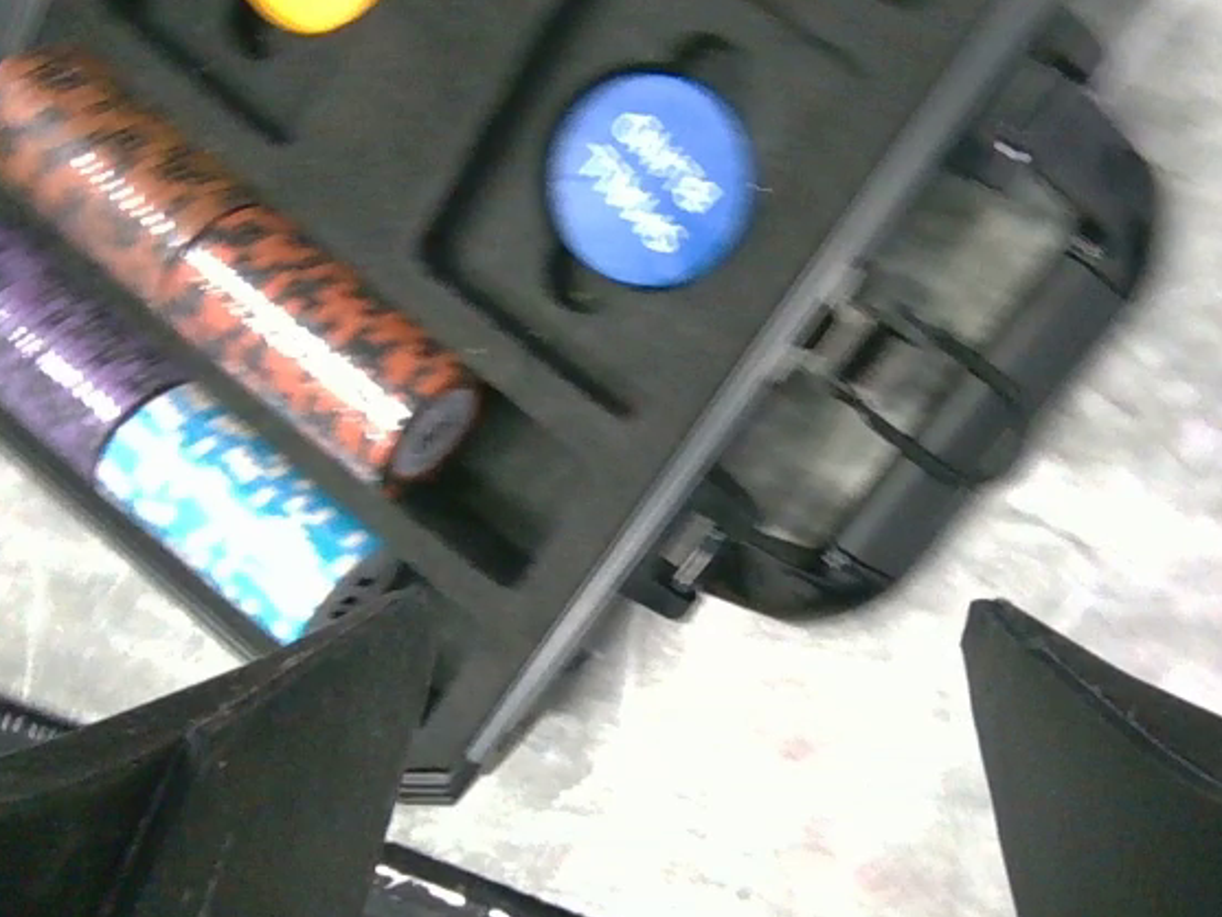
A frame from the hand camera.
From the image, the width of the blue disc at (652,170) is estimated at 1.9 in.
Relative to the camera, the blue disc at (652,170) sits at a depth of 8.7 in.
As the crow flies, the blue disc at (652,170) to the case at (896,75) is 2.4 in.
